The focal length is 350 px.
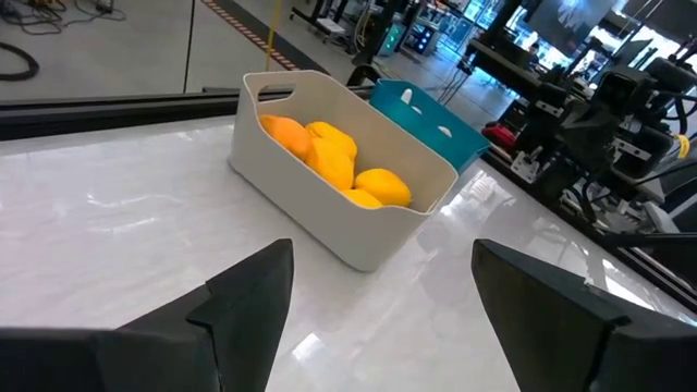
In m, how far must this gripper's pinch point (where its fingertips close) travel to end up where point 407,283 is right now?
0.23

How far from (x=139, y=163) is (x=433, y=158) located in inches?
10.71

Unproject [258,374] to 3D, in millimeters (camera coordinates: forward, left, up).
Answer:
(79, 21, -39)

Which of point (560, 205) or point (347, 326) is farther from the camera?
point (560, 205)

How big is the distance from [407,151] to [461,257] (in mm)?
136

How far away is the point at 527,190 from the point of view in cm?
69.6

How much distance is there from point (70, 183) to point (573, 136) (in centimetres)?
54.7

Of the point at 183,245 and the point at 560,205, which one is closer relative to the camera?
the point at 183,245

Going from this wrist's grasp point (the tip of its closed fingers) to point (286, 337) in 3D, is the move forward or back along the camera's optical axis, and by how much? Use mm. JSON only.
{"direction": "forward", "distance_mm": 123}

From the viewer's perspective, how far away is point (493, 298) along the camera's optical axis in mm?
93

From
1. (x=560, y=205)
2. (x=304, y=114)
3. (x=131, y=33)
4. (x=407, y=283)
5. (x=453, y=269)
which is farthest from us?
(x=131, y=33)

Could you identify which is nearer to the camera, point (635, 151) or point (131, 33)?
point (635, 151)

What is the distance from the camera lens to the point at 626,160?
1.552ft

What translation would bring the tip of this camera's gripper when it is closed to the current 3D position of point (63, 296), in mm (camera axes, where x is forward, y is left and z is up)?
(79, 166, -34)

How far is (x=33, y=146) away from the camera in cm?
25.0

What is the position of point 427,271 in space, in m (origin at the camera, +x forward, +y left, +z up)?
(0.354, -0.076, -0.072)

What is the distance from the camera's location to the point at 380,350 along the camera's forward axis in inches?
10.17

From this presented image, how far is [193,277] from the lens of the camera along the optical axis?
0.23 metres

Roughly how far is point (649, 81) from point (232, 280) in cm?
58.9

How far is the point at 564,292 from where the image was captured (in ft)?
0.23

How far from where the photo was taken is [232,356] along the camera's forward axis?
0.214 ft

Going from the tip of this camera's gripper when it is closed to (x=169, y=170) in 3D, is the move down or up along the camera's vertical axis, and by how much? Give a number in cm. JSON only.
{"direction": "up", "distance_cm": 4.4}

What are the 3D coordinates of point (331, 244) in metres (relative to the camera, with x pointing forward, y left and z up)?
(0.302, 0.017, -0.038)

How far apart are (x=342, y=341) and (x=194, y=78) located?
2.37 metres

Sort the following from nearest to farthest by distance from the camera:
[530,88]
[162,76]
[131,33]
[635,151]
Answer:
1. [635,151]
2. [530,88]
3. [162,76]
4. [131,33]

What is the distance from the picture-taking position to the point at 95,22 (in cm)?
217.0

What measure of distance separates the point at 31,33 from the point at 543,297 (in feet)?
8.40
